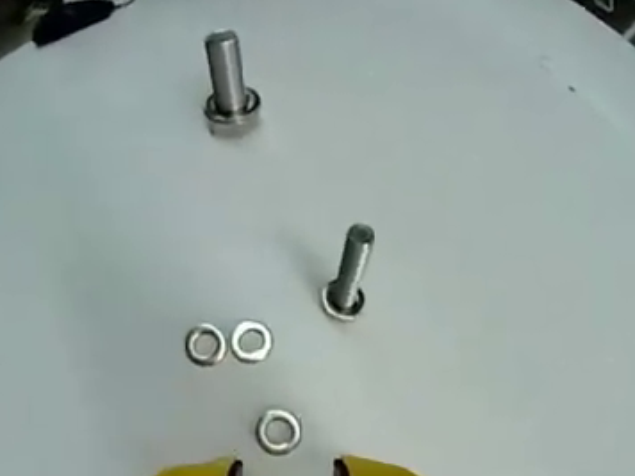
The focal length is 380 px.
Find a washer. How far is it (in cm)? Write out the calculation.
Pixel: (275, 416)
Edges: (255, 432), (300, 432)
Size in the image = 300 - 255 = 45 px
Actual size ≈ 1.8 cm
Distance = focal length × actual size / size in the image = 380 × 1.8 / 45 = 15.2 cm
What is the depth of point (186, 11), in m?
0.321
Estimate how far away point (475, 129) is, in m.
0.222
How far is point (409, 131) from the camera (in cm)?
21.9
